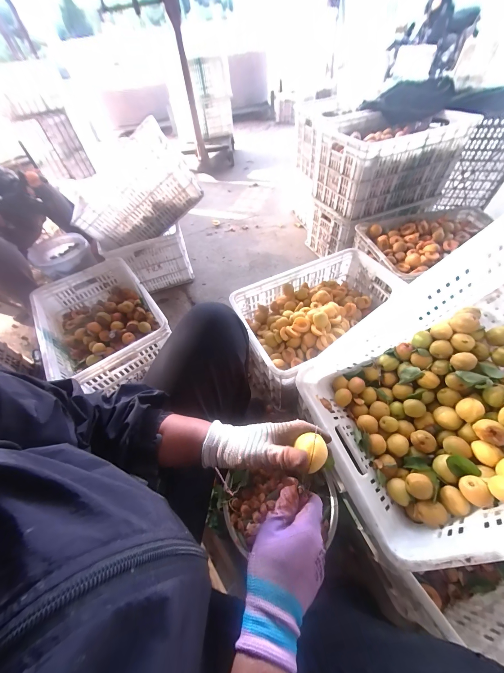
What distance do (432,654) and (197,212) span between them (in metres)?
2.430

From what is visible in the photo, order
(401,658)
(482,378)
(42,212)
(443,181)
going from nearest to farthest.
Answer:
(401,658) → (482,378) → (443,181) → (42,212)

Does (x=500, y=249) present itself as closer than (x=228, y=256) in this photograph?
Yes

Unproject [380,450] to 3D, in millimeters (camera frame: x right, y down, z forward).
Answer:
(277, 246, 513)

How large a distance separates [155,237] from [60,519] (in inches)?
51.63

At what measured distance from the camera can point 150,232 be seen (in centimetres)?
129.8

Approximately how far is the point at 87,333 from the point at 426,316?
43.71 inches

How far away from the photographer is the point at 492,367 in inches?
18.64

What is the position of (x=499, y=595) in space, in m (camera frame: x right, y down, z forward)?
(0.439, 0.459, 0.424)

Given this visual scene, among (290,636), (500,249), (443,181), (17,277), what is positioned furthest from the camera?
(17,277)

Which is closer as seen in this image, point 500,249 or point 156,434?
point 156,434

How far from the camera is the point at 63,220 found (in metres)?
1.359

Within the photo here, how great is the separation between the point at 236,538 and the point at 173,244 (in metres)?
1.245

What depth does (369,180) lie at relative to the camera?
0.847 metres

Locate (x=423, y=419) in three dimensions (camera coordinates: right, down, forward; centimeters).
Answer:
(37.9, 18.3, 52.7)

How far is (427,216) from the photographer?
938mm

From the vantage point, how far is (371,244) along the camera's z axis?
89.1 centimetres

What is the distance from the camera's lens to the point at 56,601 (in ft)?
0.353

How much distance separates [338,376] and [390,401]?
5.12 inches

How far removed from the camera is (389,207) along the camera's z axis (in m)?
0.984

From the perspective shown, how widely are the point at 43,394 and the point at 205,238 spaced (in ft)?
5.524

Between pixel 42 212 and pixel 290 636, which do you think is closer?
pixel 290 636

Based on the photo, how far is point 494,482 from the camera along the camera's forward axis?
1.257ft
